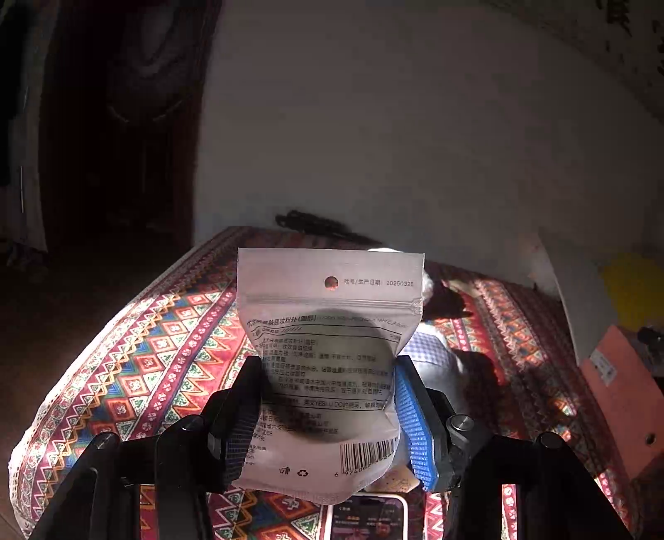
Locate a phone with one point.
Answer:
(370, 519)

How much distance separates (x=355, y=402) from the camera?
0.342ft

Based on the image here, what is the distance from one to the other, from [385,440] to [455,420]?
0.145ft

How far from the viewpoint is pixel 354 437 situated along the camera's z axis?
0.334 feet

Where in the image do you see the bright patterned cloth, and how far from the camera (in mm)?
(136, 373), 280 mm

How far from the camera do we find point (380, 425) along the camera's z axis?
10.4cm

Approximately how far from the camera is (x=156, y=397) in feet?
0.863

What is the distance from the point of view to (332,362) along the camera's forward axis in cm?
10.7

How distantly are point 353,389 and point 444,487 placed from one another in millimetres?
55

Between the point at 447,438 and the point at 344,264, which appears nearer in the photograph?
the point at 447,438

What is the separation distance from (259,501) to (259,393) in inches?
7.65

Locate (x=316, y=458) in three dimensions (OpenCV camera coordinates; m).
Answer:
(-0.005, 0.077, 0.099)

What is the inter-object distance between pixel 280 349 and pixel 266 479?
0.201 ft

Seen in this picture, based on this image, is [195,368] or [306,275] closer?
[306,275]

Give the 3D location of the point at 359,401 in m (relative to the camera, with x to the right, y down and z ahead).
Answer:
(0.013, 0.051, 0.104)

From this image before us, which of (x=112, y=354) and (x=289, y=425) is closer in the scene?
(x=289, y=425)

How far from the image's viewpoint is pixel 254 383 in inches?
3.86

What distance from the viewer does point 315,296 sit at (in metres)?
0.110

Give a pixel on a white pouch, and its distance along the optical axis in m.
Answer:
(329, 358), 0.107 m

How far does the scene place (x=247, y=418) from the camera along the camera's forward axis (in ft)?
0.286
